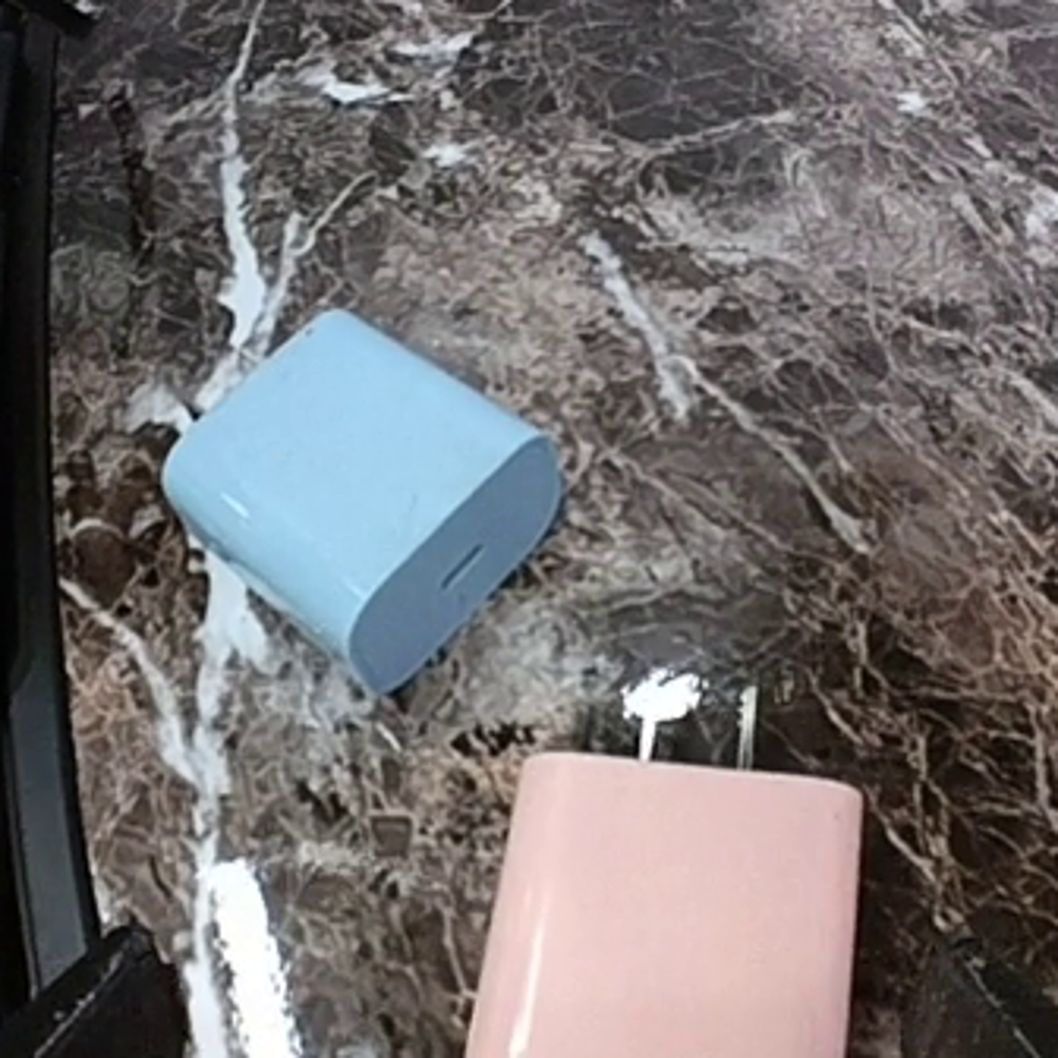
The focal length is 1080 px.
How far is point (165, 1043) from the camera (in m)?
0.090
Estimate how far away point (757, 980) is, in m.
0.104
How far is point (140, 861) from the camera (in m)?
0.142
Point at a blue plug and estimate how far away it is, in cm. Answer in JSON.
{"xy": [360, 489], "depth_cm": 14.3}
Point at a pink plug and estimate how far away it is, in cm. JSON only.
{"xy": [669, 943], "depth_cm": 10.8}
